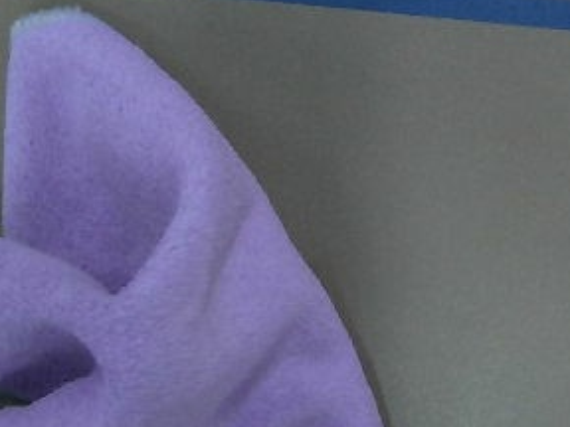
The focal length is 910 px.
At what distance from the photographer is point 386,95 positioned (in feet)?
0.984

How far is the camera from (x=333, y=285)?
310mm

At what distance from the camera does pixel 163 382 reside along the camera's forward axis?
241 millimetres

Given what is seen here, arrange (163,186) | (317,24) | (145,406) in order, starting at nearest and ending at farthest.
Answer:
(145,406) < (163,186) < (317,24)

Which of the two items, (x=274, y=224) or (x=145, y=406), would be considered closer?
(x=145, y=406)

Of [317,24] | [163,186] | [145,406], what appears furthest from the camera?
[317,24]

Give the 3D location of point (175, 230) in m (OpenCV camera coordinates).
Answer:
(-0.028, 0.004, 0.243)

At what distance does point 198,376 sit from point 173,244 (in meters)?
0.038

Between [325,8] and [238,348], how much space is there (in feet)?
0.377

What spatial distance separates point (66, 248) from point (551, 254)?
0.158 metres

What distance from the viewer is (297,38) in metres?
0.303

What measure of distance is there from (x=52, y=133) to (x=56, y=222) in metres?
0.029

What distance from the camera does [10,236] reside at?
1.021 ft

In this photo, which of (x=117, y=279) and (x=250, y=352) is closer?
(x=250, y=352)

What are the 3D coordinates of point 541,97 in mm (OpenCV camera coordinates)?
(84, -38, 292)

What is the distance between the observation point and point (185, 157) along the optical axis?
25.8 cm

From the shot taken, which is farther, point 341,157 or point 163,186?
point 341,157

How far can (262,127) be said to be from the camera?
308 millimetres

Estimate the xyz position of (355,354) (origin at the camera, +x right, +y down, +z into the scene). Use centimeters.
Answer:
(2.3, 4.6, 29.9)

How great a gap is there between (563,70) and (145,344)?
158 millimetres

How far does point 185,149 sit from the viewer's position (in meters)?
0.260

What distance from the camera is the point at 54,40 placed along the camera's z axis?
298 millimetres

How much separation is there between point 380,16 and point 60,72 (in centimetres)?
10.2
